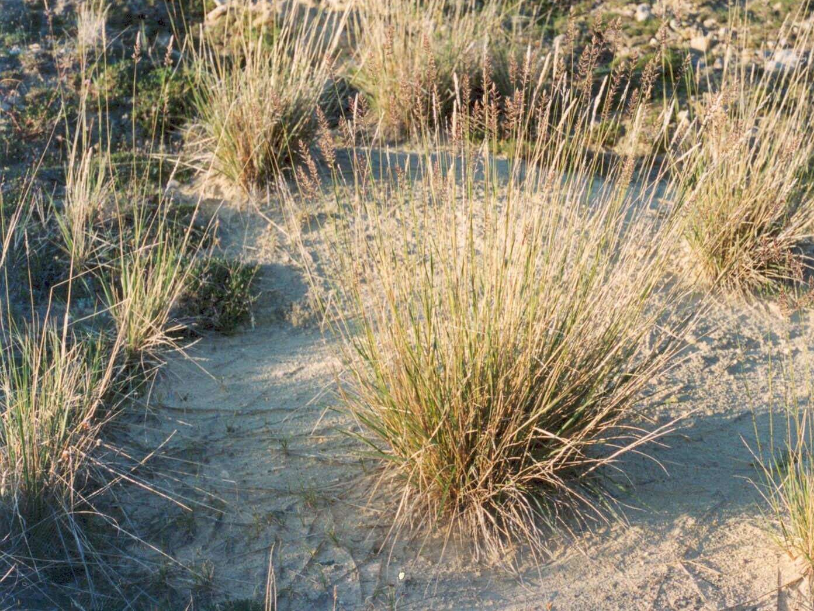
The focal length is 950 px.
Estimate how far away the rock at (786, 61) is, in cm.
796.1
